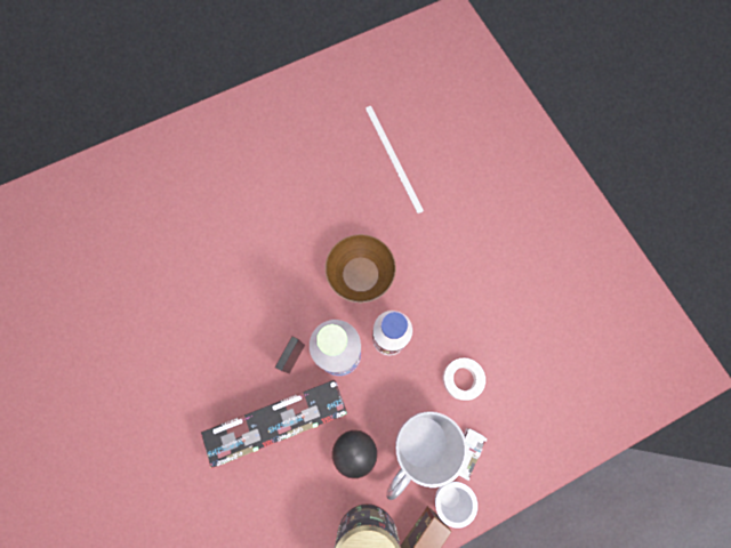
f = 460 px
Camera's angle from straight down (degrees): 15
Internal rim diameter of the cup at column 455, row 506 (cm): 3.9
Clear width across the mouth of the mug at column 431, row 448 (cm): 7.5
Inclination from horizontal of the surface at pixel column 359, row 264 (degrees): 1
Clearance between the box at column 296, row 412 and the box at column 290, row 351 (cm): 3.1
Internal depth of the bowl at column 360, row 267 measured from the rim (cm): 3.4
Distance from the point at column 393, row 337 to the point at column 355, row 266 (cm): 17.2
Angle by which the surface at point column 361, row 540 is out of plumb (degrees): 90
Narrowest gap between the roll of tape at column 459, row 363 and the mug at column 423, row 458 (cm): 3.5
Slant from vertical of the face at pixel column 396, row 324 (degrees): 90
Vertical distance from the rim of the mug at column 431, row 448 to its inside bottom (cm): 8.1
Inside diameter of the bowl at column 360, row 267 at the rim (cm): 9.4
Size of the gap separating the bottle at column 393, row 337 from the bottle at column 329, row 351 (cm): 1.8
